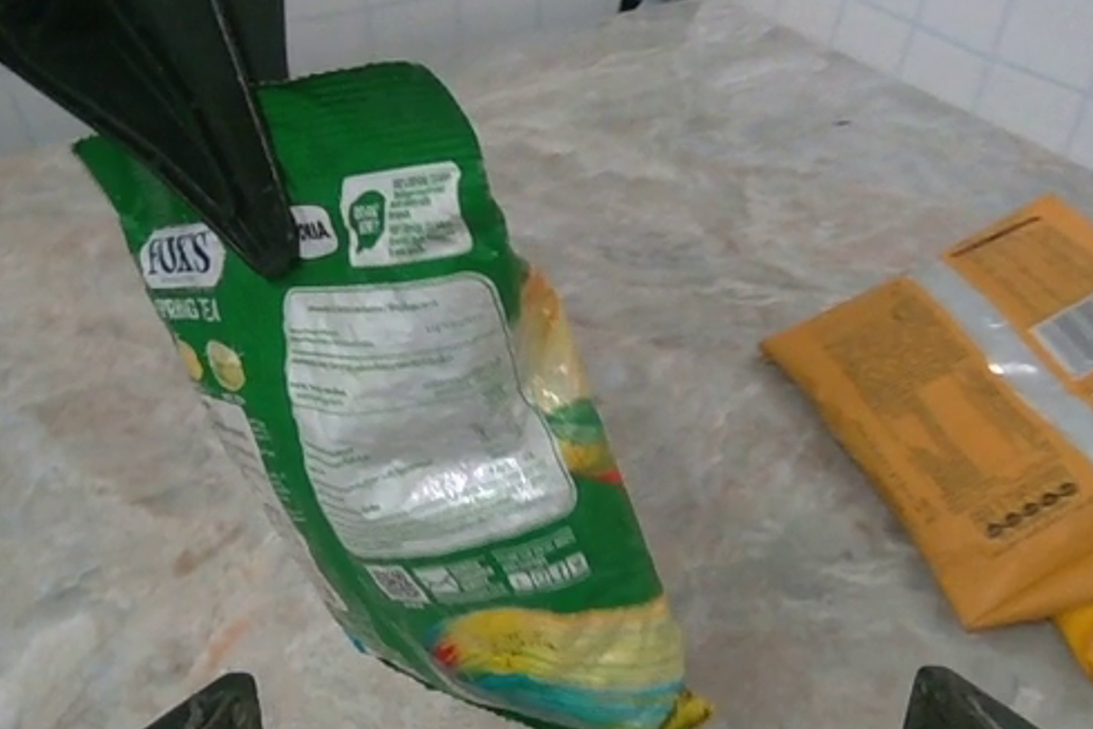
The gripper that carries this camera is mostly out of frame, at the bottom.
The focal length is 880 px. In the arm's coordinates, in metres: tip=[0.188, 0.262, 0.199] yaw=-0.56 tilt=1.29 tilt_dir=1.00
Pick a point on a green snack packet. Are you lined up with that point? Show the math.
Green snack packet: at (414, 421)
Where the gripper would land if lowered straight down: below the image
Gap right in the image ≈ -0.031 m
Gap up in the image ≈ 0.068 m
Image right, in the arm's axes = (cos(yaw), sin(yaw)) = (cos(-0.56), sin(-0.56)) = (0.847, -0.531)
Image up, in the arm's axes = (-sin(yaw), cos(yaw)) = (0.531, 0.847)
Move = gap right * image right + gap up * image up = -0.031 * (0.847, -0.531) + 0.068 * (0.531, 0.847) = (0.010, 0.074) m
New position = tip + move = (0.188, 0.262) + (0.010, 0.074) = (0.198, 0.336) m
Length of the move = sqrt(0.010^2 + 0.074^2) = 0.075 m
Lined up (within 0.02 m)? 0.075 >= 0.02, so no
